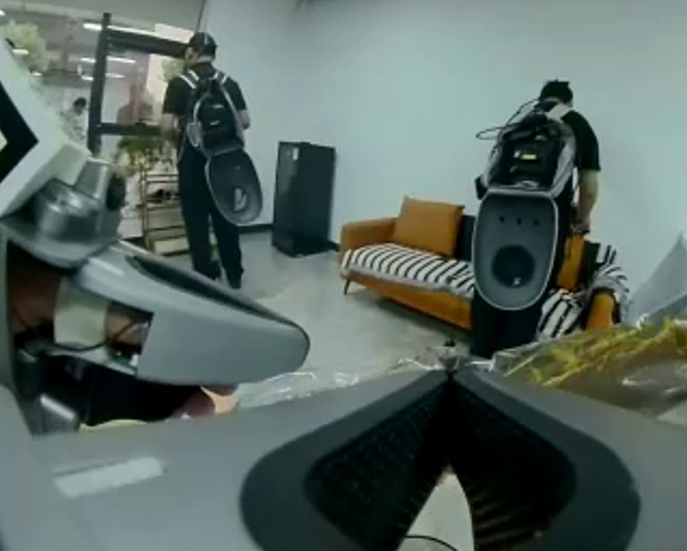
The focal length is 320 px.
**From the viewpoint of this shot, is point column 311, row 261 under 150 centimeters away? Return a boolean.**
False

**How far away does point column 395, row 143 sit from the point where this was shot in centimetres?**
The depth is 243 centimeters.

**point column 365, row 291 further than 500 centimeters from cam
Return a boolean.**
False

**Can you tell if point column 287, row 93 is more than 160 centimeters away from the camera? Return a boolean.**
True

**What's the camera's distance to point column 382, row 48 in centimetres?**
Maybe 231 centimeters.

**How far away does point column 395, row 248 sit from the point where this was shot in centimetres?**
It's about 216 centimeters away.

